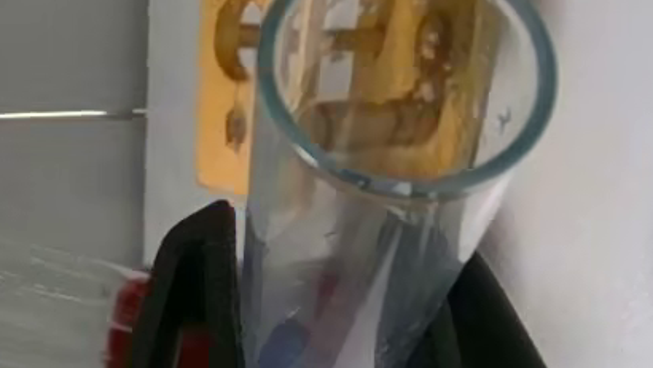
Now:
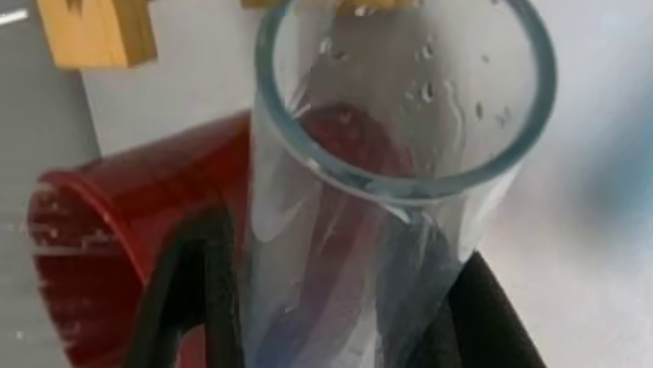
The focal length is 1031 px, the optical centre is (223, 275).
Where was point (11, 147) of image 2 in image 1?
[64, 227]
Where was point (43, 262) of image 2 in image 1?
[114, 341]
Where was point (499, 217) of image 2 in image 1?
out of view
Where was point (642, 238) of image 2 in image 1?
out of view
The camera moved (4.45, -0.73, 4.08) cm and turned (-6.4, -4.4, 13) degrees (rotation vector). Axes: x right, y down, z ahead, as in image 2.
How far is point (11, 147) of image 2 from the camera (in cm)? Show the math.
In image 1: (64, 227)
Lens distortion: small
Without the rotation = (64, 227) rotated by (6.4, 4.4, -13) degrees = (123, 141)
Parallax in x = 123 - 11 = 112 px
Pixels from centre = 123 - 223 = -100 px
Depth = (focal length * move right - pixels from centre * move ahead) / parallax = (1031 * 4.45 - (-100) * 4.08) / 112 = (4587.95 - (-408)) / 112 = 4995.95 / 112 = 44.6 cm
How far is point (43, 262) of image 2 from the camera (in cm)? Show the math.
In image 1: (114, 341)
Lens distortion: small
Without the rotation = (114, 341) rotated by (6.4, 4.4, -13) degrees = (198, 240)
Parallax in x = 198 - 43 = 155 px
Pixels from centre = 198 - 223 = -25 px
Depth = (focal length * move right - pixels from centre * move ahead) / parallax = (1031 * 4.45 - (-25) * 4.08) / 155 = (4587.95 - (-102)) / 155 = 4689.95 / 155 = 30.3 cm
